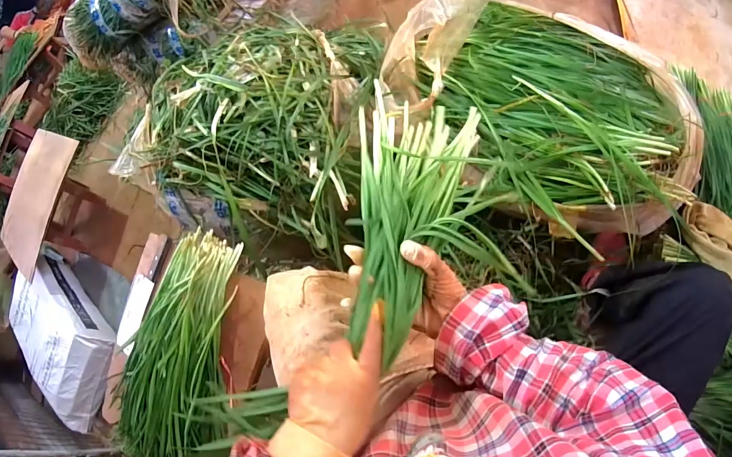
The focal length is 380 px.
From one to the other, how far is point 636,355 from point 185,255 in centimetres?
66.9

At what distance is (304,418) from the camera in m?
0.29

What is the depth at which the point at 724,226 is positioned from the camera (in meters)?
0.48

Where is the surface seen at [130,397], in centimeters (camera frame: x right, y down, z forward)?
(-45.6, 31.4, 57.3)

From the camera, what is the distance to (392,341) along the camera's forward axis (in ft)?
1.09

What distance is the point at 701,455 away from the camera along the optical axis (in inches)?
5.98

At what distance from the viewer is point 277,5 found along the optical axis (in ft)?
2.82

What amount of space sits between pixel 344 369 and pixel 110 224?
1289mm

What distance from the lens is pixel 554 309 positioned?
0.64m

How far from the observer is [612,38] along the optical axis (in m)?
0.54

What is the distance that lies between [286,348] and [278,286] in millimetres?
79

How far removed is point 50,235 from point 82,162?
1.461 ft

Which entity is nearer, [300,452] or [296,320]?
[300,452]

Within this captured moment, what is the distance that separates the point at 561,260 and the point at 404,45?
51.5 centimetres

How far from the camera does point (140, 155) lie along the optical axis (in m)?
0.67

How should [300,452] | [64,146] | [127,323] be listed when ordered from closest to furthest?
[300,452] → [127,323] → [64,146]

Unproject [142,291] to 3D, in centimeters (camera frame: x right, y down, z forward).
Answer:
(-46.0, 12.2, 67.4)

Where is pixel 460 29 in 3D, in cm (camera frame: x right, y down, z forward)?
(16.4, -35.8, 59.7)

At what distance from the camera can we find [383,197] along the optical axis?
1.261ft

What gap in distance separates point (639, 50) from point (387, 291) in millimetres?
651

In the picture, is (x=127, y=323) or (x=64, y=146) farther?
(x=64, y=146)

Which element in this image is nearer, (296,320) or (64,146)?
(296,320)

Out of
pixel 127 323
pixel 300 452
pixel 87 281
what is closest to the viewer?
pixel 300 452
